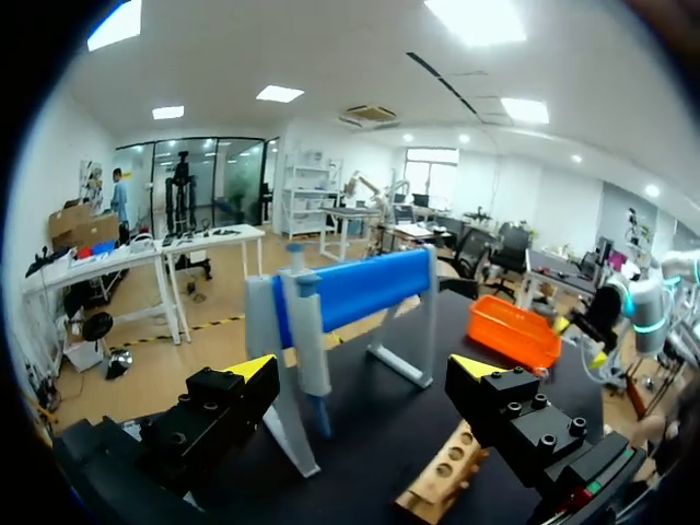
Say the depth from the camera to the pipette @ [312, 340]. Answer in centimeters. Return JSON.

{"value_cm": 19}

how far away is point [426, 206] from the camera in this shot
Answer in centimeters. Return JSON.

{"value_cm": 578}

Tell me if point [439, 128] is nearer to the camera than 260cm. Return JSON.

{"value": false}

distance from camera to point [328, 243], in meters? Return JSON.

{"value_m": 4.27}

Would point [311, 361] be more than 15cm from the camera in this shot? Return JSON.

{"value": true}

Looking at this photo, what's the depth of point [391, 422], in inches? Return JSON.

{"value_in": 13}

